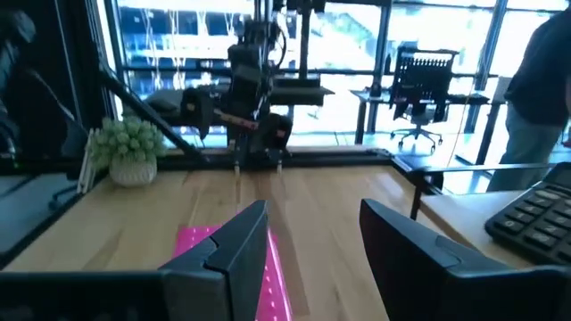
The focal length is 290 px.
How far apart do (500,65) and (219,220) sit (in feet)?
13.89

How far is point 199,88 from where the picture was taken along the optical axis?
47.4cm

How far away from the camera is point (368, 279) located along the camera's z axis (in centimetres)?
40.1

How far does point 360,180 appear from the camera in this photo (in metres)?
0.71

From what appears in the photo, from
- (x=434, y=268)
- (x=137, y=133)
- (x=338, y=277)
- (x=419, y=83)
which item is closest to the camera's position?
(x=434, y=268)

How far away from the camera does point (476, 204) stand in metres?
0.30

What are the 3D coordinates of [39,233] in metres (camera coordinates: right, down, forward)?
(-0.413, 0.118, 0.470)

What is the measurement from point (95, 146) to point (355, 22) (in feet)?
11.24

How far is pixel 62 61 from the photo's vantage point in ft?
2.08

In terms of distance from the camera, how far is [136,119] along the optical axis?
630 millimetres

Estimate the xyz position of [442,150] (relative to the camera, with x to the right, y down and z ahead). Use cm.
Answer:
(181.4, -13.3, 346.1)

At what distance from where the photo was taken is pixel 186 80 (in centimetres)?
344.1

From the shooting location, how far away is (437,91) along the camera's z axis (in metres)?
2.53

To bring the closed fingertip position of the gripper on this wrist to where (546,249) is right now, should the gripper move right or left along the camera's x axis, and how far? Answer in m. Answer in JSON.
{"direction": "right", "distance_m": 0.182}

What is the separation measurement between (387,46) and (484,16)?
1183 millimetres

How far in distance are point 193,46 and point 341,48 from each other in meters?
1.74

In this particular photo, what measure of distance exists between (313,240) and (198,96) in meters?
0.30

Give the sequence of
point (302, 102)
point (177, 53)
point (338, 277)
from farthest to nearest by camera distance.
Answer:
1. point (177, 53)
2. point (302, 102)
3. point (338, 277)

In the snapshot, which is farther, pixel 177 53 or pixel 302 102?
pixel 177 53

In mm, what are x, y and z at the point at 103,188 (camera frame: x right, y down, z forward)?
(-407, 59, 622)

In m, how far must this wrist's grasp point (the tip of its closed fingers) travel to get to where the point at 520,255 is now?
0.21

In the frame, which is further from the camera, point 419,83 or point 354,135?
point 354,135

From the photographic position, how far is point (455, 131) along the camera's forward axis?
3.43 meters

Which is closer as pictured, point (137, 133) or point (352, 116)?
point (137, 133)

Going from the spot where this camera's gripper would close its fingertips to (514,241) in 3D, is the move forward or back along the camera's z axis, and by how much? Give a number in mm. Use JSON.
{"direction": "forward", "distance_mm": 118}

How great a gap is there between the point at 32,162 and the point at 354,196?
769 millimetres

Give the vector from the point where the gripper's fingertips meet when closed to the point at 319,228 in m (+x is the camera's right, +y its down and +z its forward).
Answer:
(0.041, 0.101, 0.404)
